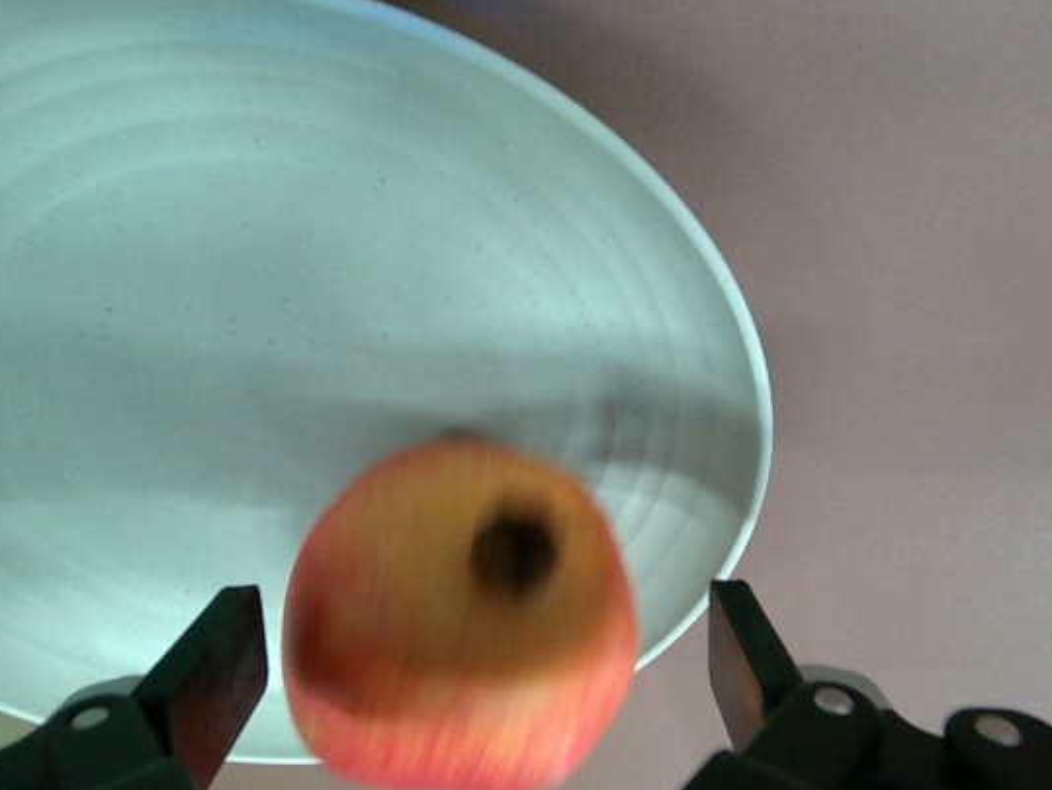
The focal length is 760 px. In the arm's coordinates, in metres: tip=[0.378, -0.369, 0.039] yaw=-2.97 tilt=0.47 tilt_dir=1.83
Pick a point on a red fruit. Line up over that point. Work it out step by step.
Red fruit: at (464, 616)
Where the gripper would land: (488, 620)
Gap right in the picture ≈ -0.004 m
Gap up in the picture ≈ 0.016 m
Picture right, in the arm's axes = (cos(yaw), sin(yaw)) = (cos(-2.97), sin(-2.97)) = (-0.985, -0.171)
Picture up, in the arm's axes = (-sin(yaw), cos(yaw)) = (0.171, -0.985)
Move = gap right · picture right + gap up · picture up = -0.004 · (-0.985, -0.171) + 0.016 · (0.171, -0.985) = (0.007, -0.015) m
Target = tip + move = (0.378, -0.369) + (0.007, -0.015) = (0.385, -0.384) m
Distance to move = √(0.007² + (-0.015)²) = 0.017 m
Lined up before the move (within 0.02 m)? 0.017 < 0.02, so yes
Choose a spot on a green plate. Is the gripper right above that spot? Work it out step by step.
Green plate: at (165, 302)
Where the gripper would land: (488, 620)
Gap right in the picture ≈ -0.066 m
Gap up in the picture ≈ 0.061 m
Picture right, in the arm's axes = (cos(yaw), sin(yaw)) = (cos(-2.97), sin(-2.97)) = (-0.985, -0.171)
Picture up, in the arm's axes = (-sin(yaw), cos(yaw)) = (0.171, -0.985)
Move = gap right · picture right + gap up · picture up = -0.066 · (-0.985, -0.171) + 0.061 · (0.171, -0.985) = (0.075, -0.049) m
Target = tip + move = (0.378, -0.369) + (0.075, -0.049) = (0.453, -0.418) m
Distance to move = √(0.075² + (-0.049)²) = 0.090 m
Lined up (within 0.02 m)? 0.090 ≥ 0.02, so no
